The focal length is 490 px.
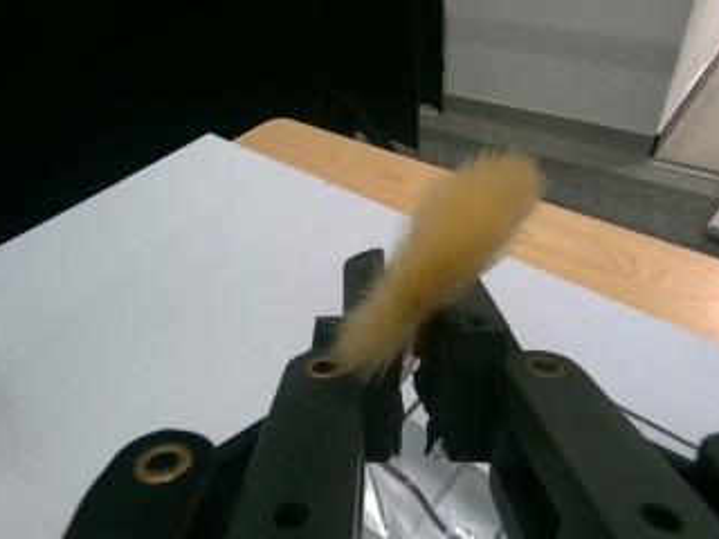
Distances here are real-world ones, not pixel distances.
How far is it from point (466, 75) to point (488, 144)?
0.295m

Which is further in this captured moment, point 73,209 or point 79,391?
point 73,209

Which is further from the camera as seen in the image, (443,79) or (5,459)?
(443,79)

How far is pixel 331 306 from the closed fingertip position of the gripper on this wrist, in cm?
23.1

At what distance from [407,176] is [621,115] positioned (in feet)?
4.472

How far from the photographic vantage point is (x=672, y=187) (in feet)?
4.735

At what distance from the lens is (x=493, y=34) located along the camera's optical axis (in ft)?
5.415

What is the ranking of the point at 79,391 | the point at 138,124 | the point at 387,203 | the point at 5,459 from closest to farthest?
1. the point at 5,459
2. the point at 79,391
3. the point at 387,203
4. the point at 138,124

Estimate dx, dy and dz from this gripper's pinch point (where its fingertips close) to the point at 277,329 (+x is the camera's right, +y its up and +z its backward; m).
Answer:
(-0.064, -0.034, -0.219)

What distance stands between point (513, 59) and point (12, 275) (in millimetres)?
1651

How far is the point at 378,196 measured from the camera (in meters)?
0.464

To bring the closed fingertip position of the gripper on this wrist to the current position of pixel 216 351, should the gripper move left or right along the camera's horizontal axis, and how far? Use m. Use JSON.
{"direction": "left", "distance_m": 0.103}

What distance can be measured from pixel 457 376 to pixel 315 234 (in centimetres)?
33.0

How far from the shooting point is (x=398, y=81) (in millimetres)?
1270

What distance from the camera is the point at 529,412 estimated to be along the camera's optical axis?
0.064m

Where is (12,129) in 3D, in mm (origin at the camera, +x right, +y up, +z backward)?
(-520, 210, -722)

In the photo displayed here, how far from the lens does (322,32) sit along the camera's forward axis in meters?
1.194

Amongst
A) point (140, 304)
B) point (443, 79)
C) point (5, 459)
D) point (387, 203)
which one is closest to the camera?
point (5, 459)

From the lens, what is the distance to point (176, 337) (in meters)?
0.337

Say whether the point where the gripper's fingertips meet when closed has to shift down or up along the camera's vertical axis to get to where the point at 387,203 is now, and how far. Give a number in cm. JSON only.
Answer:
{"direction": "up", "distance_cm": 6.8}

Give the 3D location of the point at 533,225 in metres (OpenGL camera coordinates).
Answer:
(0.144, 0.036, -0.406)

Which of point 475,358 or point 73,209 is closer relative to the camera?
point 475,358

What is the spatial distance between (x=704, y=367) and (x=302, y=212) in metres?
0.306

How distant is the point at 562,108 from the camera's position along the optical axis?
164.2cm

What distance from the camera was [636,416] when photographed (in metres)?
0.254

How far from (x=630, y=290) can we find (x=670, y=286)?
27mm

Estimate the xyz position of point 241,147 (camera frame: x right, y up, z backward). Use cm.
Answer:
(-12.8, 13.3, -52.9)
